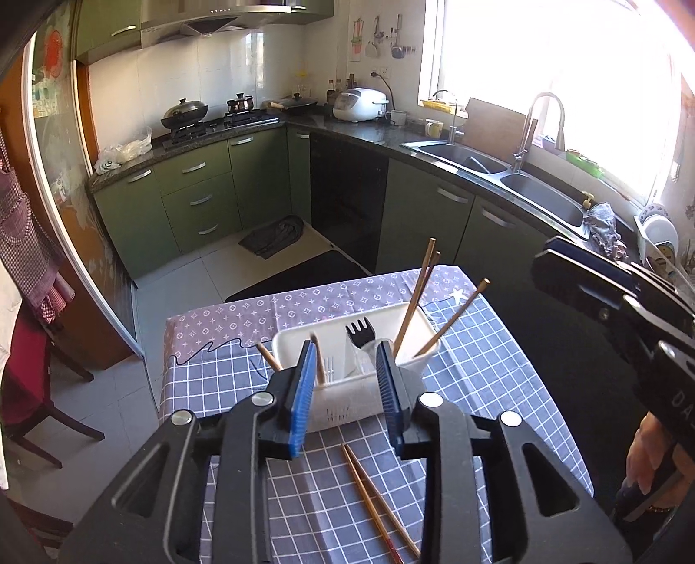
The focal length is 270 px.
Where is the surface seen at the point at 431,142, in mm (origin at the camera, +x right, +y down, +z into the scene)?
(413, -677, 1099)

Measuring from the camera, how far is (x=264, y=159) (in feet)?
5.076

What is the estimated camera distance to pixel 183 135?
1.277 metres

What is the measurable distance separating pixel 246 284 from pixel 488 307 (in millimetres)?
1369

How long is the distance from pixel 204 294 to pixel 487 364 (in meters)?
1.519

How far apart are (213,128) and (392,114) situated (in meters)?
1.144

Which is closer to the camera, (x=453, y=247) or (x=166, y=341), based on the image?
(x=166, y=341)

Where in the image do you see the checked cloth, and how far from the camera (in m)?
(500, 391), 0.347 m

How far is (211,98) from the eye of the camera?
1438 mm

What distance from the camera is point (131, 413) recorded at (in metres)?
0.856

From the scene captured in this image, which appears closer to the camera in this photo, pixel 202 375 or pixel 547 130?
pixel 202 375

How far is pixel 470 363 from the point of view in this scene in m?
0.387

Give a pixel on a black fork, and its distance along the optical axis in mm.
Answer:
(361, 334), 270 mm

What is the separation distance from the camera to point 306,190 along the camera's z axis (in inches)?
65.47

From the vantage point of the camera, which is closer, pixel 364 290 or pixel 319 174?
pixel 364 290

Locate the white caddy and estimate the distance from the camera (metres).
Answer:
(343, 408), 0.260 metres

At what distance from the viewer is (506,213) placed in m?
0.707

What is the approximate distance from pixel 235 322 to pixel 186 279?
4.579 ft

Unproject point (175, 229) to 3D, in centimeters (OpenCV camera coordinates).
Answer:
(-107.5, -34.6, 142.5)

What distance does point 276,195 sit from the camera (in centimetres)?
178.7
